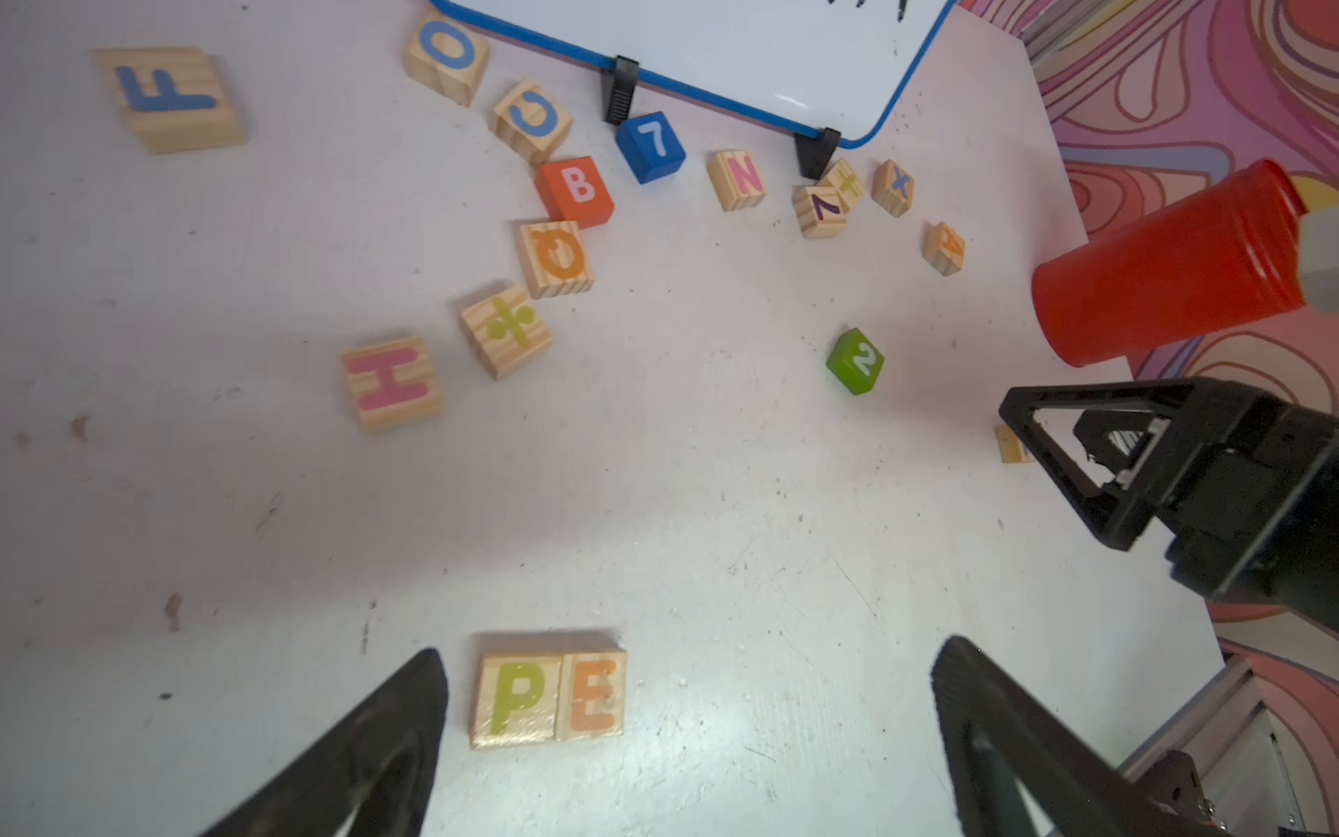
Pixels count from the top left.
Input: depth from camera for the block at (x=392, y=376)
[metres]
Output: About 0.182 m.
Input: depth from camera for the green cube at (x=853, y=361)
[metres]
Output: About 0.301 m.
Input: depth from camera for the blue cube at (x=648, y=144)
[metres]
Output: About 0.263 m.
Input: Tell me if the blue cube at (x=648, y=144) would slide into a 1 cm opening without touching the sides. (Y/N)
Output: N.
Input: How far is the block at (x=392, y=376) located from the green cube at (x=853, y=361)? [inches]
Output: About 10.0 in.
